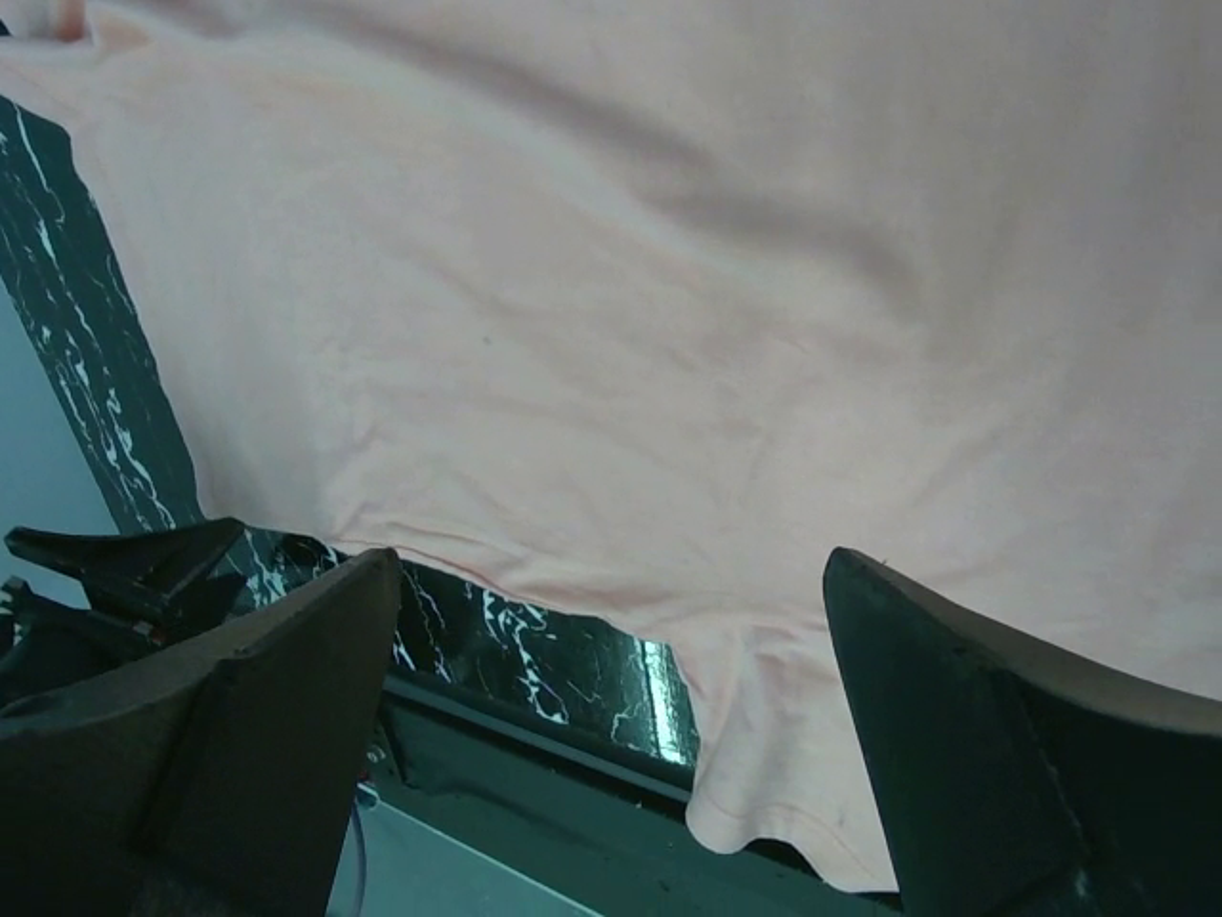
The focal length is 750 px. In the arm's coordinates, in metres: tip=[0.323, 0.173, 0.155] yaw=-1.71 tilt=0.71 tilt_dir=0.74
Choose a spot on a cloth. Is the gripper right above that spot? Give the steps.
Cloth: at (608, 306)
Spot straight below the gripper: (840, 374)
Offset right in the image ≈ -0.095 m
Offset up in the image ≈ 0.012 m
Image right, in the arm's axes = (cos(yaw), sin(yaw)) = (cos(-1.71), sin(-1.71)) = (-0.139, -0.990)
Image up, in the arm's axes = (-sin(yaw), cos(yaw)) = (0.990, -0.139)
Move = offset right × image right + offset up × image up = -0.095 × (-0.139, -0.990) + 0.012 × (0.990, -0.139) = (0.025, 0.092) m
New position = tip + move = (0.323, 0.173) + (0.025, 0.092) = (0.348, 0.265) m
Length of the move = √(0.025² + 0.092²) = 0.095 m
Lined up (within 0.02 m)? 0.095 ≥ 0.02, so no
